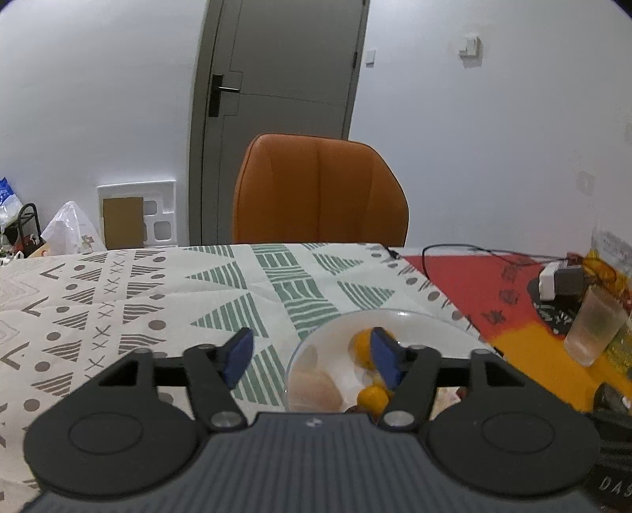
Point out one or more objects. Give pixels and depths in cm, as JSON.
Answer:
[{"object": "glossy white plate", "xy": [431, 328], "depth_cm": 26.9}]

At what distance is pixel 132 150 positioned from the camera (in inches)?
48.12

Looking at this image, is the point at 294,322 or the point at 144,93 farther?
the point at 144,93

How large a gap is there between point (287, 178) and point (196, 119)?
979mm

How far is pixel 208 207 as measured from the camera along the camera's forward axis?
1.514 meters

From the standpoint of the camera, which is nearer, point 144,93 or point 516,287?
point 516,287

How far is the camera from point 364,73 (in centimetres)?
135.9

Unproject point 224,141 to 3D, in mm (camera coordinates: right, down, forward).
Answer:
(-458, -629, 1379)

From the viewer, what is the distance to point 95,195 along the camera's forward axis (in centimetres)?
123.4

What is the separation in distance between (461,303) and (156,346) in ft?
1.294

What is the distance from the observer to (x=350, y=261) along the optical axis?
1.432 ft

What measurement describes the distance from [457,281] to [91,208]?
169.7 cm

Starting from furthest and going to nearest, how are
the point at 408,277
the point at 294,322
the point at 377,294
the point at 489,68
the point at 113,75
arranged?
the point at 113,75 → the point at 489,68 → the point at 408,277 → the point at 377,294 → the point at 294,322

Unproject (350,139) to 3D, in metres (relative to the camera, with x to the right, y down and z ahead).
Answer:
(0.215, -0.709, 1.568)

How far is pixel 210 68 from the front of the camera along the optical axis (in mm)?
1159

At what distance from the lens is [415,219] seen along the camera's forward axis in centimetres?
115.6

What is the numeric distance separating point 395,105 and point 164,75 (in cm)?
113.8

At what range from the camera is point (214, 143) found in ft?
4.481
